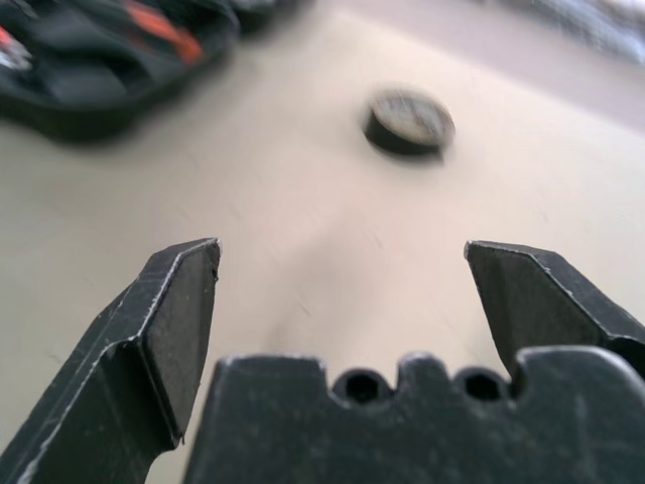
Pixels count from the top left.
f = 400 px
From where this photo was taken, how far away is the roll at 408,123?
1: 15 inches
2: 10 inches
2

Find the depth of the spot at pixel 104,35.
1: 9 inches
2: 5 inches
1

For this image, determine the depth of the spot at pixel 487,259.
1: 2 inches
2: 4 inches
2

Tell me the distance from the camera to the spot at pixel 619,35.
1: 11 inches
2: 17 inches
3: 7 inches
2

